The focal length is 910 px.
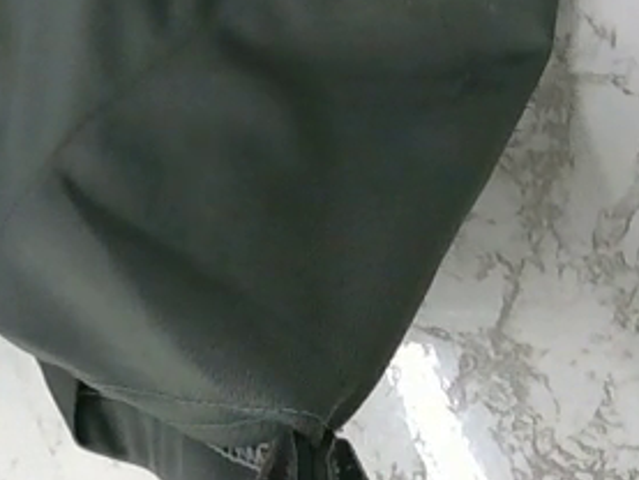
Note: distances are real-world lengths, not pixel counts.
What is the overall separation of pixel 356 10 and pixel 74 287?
0.319 ft

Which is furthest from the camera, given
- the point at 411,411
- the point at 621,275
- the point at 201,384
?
the point at 411,411

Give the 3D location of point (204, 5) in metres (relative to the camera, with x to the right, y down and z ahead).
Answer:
(-0.031, -0.062, 0.249)

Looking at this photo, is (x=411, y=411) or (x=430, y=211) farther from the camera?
(x=411, y=411)

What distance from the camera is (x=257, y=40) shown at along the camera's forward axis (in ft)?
0.794

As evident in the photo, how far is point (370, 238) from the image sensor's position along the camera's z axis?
0.664ft

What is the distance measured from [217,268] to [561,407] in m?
0.094

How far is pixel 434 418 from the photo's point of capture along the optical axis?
24.0cm

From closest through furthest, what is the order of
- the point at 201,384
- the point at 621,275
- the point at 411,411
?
the point at 201,384 → the point at 621,275 → the point at 411,411

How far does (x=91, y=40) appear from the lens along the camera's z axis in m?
0.254

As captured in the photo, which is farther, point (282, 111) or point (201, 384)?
point (282, 111)

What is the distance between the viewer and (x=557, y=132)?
0.220 meters

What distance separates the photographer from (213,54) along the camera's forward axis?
24.6 cm

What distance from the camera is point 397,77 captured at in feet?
0.744

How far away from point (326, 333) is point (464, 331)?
5.9 cm

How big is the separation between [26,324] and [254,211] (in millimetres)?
64

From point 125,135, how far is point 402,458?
0.115 m

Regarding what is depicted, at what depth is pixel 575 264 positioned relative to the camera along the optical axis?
0.222m

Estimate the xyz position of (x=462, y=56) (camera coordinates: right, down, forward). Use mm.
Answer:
(35, -44, 223)

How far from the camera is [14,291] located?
226 millimetres

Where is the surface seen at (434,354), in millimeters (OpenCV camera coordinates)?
(31, 31, 238)
